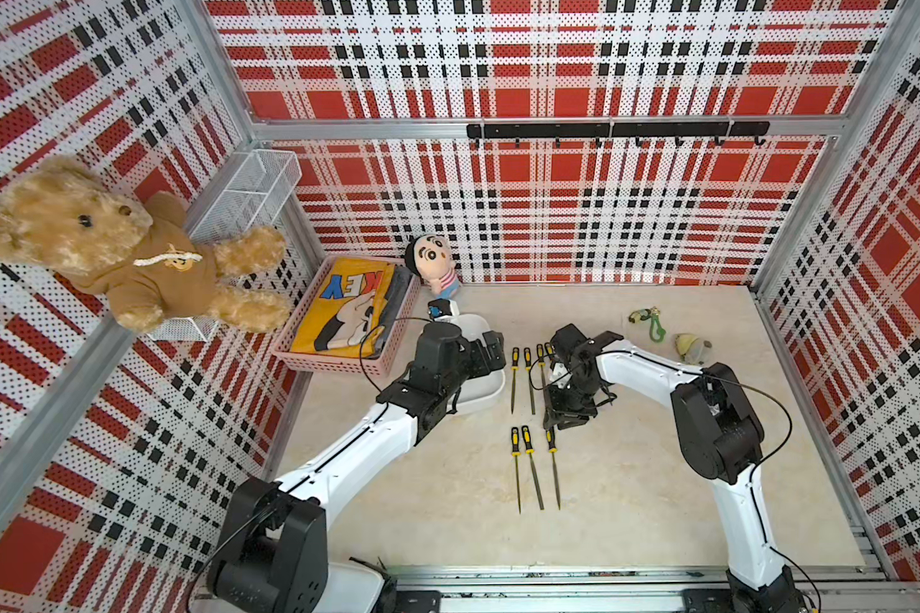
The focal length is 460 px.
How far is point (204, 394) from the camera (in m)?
0.801
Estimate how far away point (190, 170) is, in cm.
77.3
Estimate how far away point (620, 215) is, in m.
1.130
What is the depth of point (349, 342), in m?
1.022
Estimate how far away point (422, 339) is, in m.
0.637
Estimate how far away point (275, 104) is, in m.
0.890
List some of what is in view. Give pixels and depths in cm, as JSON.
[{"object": "yellow printed cloth bag", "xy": [348, 309], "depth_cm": 109.1}, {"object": "cartoon boy doll", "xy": [427, 256], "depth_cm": 110.4}, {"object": "pink perforated basket", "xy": [341, 314], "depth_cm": 108.6}, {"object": "brown teddy bear", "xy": [152, 269], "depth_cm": 56.0}]
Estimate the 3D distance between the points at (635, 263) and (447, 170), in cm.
55.9
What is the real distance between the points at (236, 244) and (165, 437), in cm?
32.7
